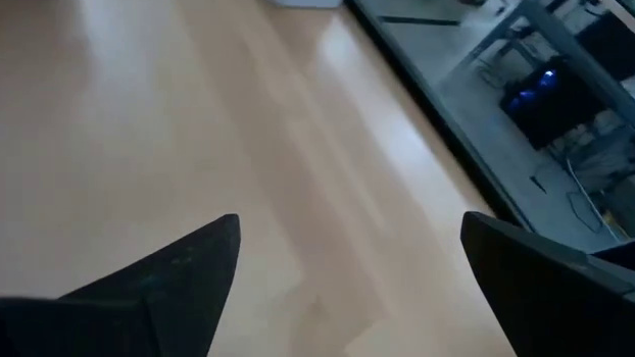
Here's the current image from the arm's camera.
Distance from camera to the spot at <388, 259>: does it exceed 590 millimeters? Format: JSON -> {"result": false}
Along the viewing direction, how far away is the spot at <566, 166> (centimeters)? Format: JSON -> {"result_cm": 252.0}
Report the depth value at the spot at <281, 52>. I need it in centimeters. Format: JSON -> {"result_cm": 34.7}
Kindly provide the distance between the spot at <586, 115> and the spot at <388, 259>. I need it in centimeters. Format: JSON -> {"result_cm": 262.0}
